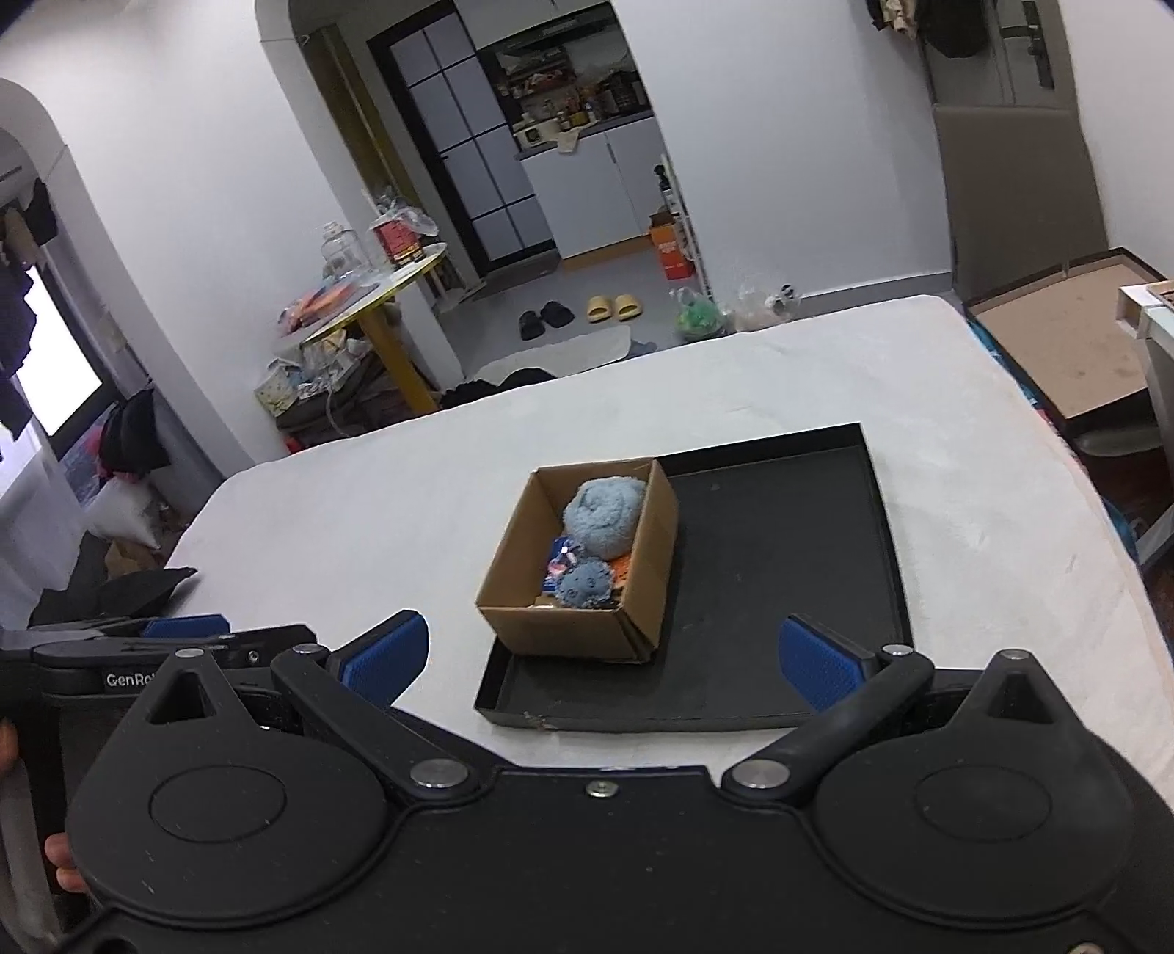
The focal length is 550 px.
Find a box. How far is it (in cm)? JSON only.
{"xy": [625, 634], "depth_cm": 45.4}
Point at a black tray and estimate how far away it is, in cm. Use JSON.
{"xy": [784, 528], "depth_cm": 55.4}
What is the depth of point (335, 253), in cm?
137.8
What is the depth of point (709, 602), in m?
0.52
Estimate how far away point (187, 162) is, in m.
1.25
